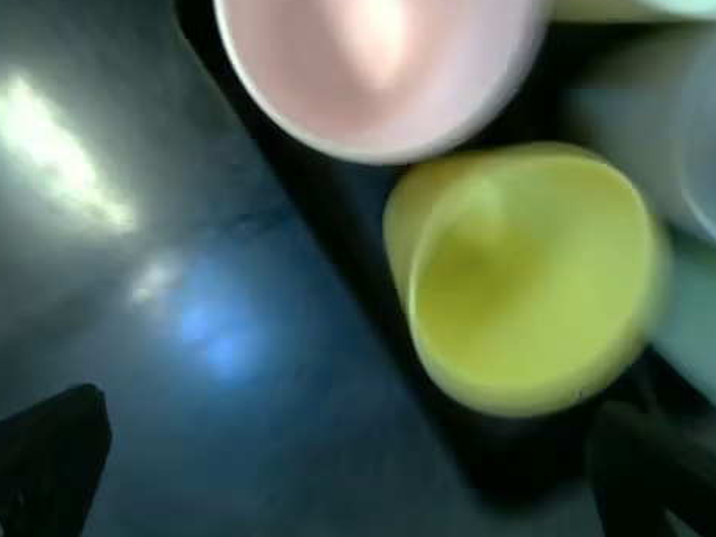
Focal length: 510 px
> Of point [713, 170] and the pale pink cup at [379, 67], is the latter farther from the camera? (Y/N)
Y
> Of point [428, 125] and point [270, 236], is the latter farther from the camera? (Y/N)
Y
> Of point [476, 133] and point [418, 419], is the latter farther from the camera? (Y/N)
Y
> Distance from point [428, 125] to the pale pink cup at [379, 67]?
7.5 cm
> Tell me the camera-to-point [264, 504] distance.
25.7 cm
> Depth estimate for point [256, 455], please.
24.9 cm
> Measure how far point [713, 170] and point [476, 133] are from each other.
8.6 cm
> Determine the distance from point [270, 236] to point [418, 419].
12.1 cm
